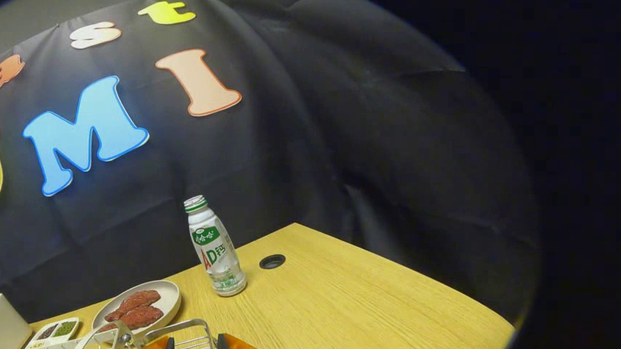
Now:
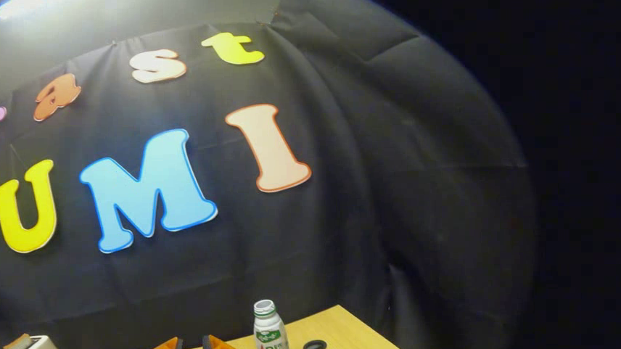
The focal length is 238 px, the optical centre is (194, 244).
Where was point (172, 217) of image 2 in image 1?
[107, 148]
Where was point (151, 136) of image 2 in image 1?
[86, 86]
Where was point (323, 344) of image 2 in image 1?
[281, 258]
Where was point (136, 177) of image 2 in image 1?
[72, 121]
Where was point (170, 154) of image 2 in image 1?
[103, 96]
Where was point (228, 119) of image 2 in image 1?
[158, 64]
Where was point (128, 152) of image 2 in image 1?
[66, 103]
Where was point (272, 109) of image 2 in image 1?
[200, 52]
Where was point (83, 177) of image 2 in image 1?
[26, 132]
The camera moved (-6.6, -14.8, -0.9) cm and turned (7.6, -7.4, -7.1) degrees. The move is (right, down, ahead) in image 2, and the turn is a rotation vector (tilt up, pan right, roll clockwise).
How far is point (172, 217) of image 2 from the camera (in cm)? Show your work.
Same point in image 1: (107, 148)
Lens distortion: too large to triangulate
Estimated depth ≈ 64.1 cm
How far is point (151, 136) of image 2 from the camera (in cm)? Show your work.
Same point in image 1: (86, 86)
Lens distortion: too large to triangulate
Estimated depth ≈ 63.5 cm
